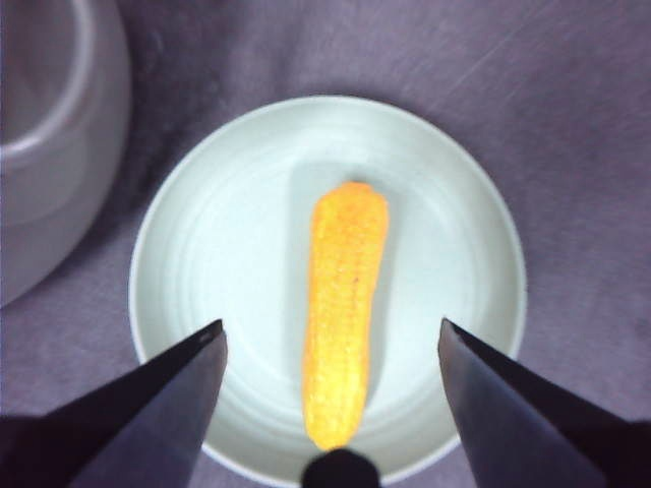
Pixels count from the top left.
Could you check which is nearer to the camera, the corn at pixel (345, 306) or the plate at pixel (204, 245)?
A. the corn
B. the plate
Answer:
A.
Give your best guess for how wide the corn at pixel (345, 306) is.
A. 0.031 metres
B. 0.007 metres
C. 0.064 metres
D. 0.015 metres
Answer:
A.
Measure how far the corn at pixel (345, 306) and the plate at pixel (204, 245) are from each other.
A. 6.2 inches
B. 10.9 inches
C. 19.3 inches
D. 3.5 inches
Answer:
D.
